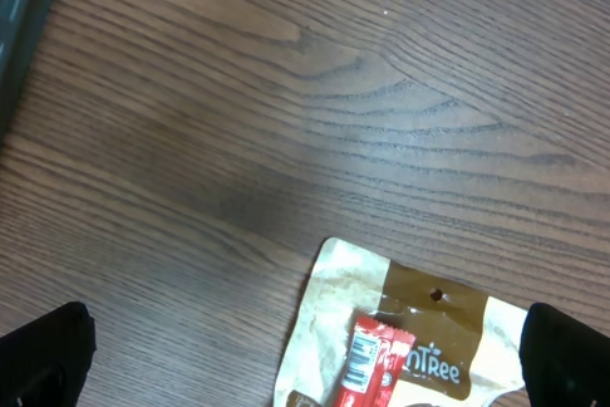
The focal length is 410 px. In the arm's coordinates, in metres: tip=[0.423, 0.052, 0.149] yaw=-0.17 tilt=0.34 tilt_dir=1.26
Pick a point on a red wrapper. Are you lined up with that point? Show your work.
Red wrapper: at (382, 343)
Going straight down, the gripper lands at: (287, 206)
Offset right in the picture ≈ 0.053 m
Offset up in the picture ≈ -0.073 m
Picture right, in the arm's axes = (cos(yaw), sin(yaw)) = (cos(-0.17), sin(-0.17)) = (0.986, -0.169)
Picture up, in the arm's axes = (-sin(yaw), cos(yaw)) = (0.169, 0.986)
Move = offset right × picture right + offset up × picture up = 0.053 × (0.986, -0.169) + (-0.073) × (0.169, 0.986) = (0.040, -0.081) m
New position = tip + move = (0.423, 0.052) + (0.040, -0.081) = (0.463, -0.029) m
Length of the move = √(0.040² + (-0.081)²) = 0.090 m
Lined up (within 0.02 m)? 0.090 ≥ 0.02, so no
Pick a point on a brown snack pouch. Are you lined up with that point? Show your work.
Brown snack pouch: at (466, 325)
Going straight down, the gripper lands at: (287, 206)
Offset right in the picture ≈ 0.112 m
Offset up in the picture ≈ -0.075 m
Picture right, in the arm's axes = (cos(yaw), sin(yaw)) = (cos(-0.17), sin(-0.17)) = (0.986, -0.169)
Picture up, in the arm's axes = (-sin(yaw), cos(yaw)) = (0.169, 0.986)
Move = offset right × picture right + offset up × picture up = 0.112 × (0.986, -0.169) + (-0.075) × (0.169, 0.986) = (0.098, -0.093) m
New position = tip + move = (0.423, 0.052) + (0.098, -0.093) = (0.521, -0.041) m
Length of the move = √(0.098² + (-0.093)²) = 0.135 m
Lined up (within 0.02 m)? 0.135 ≥ 0.02, so no
